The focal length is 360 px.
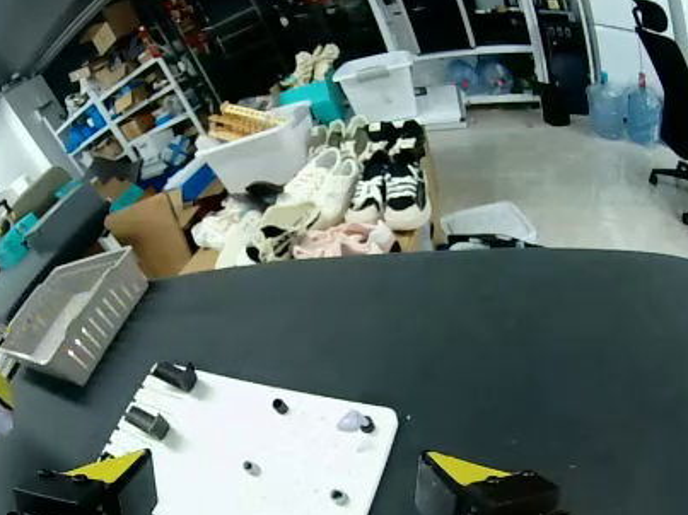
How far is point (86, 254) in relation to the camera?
1274mm

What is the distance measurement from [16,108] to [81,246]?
13.794 ft

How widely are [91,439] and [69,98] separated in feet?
15.962

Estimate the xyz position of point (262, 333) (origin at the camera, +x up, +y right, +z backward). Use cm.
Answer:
(-8.3, -9.0, -38.4)

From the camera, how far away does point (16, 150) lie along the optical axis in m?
3.108

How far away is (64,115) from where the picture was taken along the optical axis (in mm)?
3693

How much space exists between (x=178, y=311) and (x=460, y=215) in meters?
1.478

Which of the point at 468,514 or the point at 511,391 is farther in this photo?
the point at 511,391

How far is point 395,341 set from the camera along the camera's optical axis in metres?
0.325

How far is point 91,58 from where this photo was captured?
297.3cm

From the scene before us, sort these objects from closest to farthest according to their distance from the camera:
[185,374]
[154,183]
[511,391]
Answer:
[511,391] < [185,374] < [154,183]

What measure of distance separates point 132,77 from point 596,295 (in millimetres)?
3980

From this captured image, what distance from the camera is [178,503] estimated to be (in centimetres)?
23.1

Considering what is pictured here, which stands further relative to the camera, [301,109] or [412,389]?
[301,109]

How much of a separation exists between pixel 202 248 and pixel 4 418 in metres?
1.016

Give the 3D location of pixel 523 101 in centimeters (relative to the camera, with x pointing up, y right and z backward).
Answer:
(136.1, 152.6, -257.3)

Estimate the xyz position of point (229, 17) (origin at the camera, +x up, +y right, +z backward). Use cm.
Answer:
(264.9, -105.9, -311.4)

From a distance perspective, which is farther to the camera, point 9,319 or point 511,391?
point 9,319

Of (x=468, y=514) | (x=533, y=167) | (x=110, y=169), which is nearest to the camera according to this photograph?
(x=468, y=514)

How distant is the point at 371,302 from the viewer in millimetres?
373

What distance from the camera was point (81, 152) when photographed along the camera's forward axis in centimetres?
379.1

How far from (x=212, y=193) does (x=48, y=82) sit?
421.9 cm

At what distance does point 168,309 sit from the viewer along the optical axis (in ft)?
1.582
